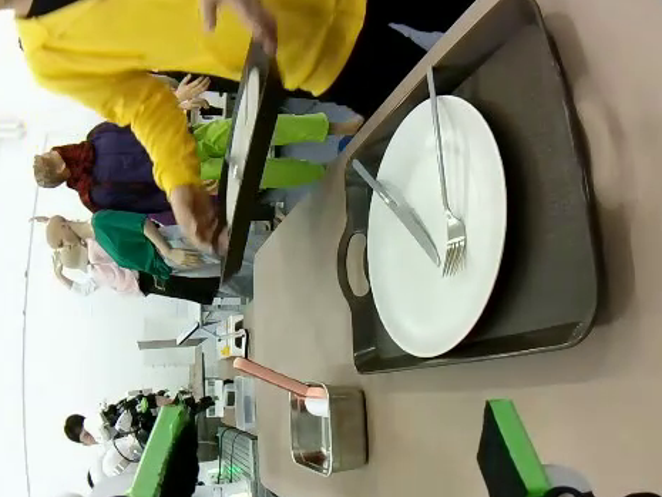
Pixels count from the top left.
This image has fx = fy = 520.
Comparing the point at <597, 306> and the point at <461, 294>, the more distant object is the point at <461, 294>.
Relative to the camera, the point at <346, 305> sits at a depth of 29.8 inches.
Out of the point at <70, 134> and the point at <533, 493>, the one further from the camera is the point at <70, 134>.
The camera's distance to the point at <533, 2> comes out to 14.2 inches.
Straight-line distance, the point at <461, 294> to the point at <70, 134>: 197.0 inches.
